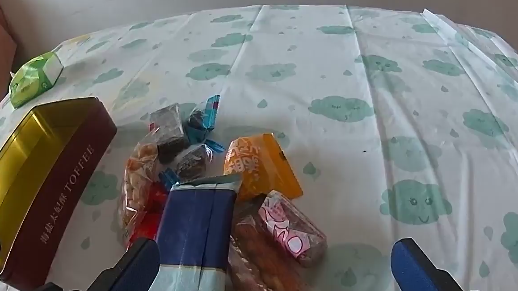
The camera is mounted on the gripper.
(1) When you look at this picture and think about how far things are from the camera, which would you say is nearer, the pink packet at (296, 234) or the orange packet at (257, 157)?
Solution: the pink packet
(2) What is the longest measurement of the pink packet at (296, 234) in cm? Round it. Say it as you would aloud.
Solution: six centimetres
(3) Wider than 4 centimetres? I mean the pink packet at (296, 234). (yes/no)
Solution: no
